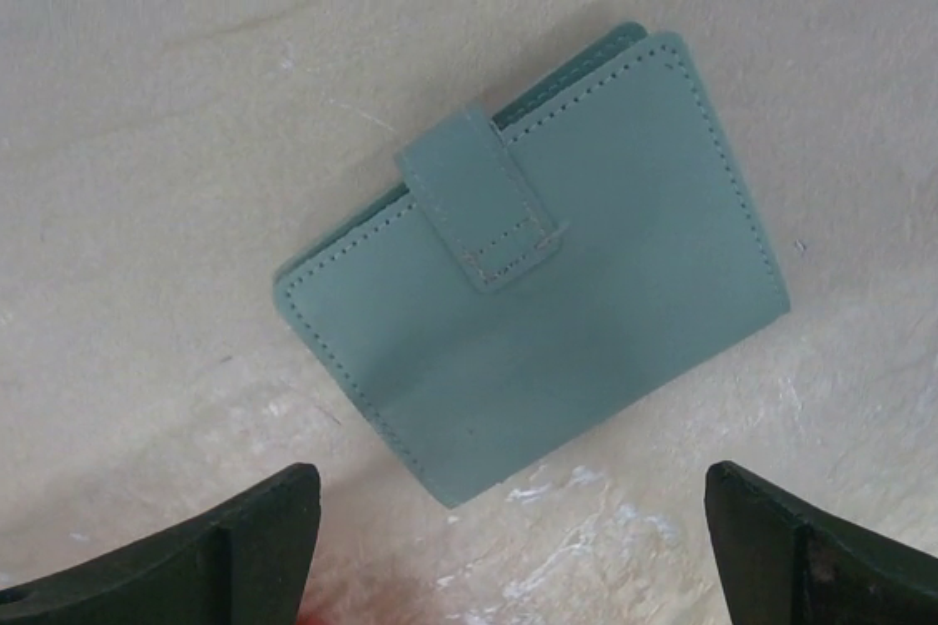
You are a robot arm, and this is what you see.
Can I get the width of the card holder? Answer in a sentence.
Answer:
The card holder measures 104 millimeters across.
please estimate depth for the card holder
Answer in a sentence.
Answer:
The card holder appears at a camera distance of 147 millimeters.
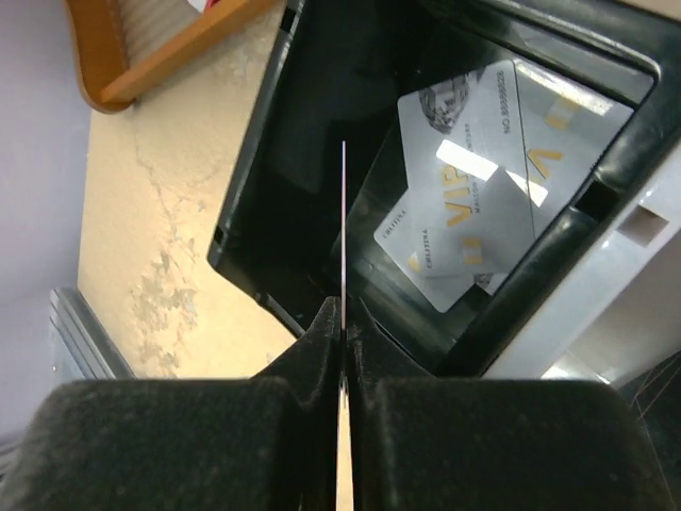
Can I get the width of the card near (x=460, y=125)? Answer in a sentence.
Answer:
The card near (x=460, y=125) measures 53 millimeters across.
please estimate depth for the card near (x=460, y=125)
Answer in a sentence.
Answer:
The card near (x=460, y=125) appears at a camera distance of 180 millimeters.
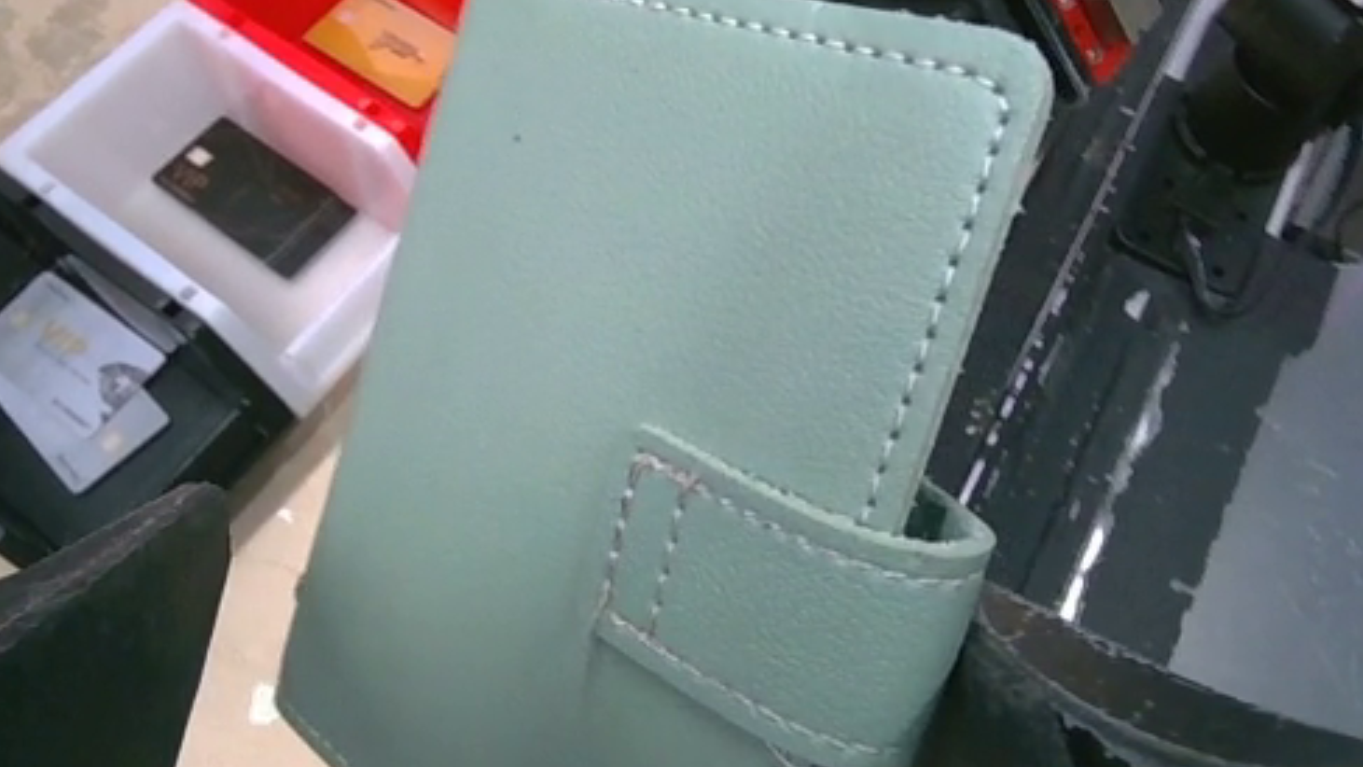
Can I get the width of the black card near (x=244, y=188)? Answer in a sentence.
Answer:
The black card near (x=244, y=188) measures 52 millimeters across.
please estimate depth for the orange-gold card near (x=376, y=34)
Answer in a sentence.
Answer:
The orange-gold card near (x=376, y=34) appears at a camera distance of 623 millimeters.
